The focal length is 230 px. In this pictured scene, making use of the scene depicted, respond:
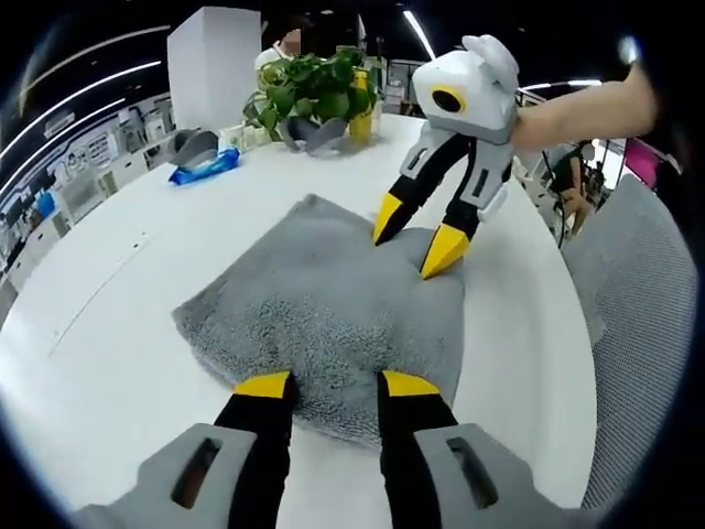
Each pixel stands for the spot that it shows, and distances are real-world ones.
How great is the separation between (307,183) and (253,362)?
305mm

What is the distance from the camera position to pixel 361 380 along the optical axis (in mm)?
113

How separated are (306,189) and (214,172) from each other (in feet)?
0.853

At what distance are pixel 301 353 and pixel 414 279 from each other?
10.0 centimetres

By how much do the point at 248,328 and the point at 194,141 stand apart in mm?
458

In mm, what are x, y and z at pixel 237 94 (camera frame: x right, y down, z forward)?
(-1390, -2290, 2199)

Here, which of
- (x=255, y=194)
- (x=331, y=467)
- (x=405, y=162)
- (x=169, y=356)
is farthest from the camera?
(x=255, y=194)

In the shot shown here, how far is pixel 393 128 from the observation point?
0.820 m

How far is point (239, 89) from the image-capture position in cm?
218.2

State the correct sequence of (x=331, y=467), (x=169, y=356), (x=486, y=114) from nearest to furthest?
1. (x=331, y=467)
2. (x=486, y=114)
3. (x=169, y=356)

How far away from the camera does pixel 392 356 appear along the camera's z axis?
0.127 meters

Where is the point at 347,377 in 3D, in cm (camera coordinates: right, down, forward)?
(0.2, 5.8, 11.4)

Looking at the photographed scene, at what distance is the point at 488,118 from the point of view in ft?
0.378

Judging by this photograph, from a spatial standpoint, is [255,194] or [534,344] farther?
[255,194]

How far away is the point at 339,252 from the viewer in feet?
0.646

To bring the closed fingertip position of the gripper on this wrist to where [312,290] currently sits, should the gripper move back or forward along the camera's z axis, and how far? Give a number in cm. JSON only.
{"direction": "forward", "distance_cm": 4.0}

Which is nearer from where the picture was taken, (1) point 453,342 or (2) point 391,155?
(1) point 453,342

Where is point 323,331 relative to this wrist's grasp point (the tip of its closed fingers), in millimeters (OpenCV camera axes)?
(-10, -12, 15)

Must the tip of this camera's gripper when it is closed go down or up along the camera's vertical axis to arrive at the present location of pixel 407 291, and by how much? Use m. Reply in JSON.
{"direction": "up", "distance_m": 0.034}

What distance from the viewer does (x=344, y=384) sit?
0.112 m

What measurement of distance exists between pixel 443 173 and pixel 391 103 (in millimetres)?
6580

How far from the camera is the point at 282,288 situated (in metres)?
0.165

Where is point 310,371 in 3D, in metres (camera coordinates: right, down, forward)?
(-0.018, 0.056, 0.116)

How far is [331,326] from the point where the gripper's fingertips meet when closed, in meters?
0.023

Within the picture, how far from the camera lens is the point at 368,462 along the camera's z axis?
95 mm

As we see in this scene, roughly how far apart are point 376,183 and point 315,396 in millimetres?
327
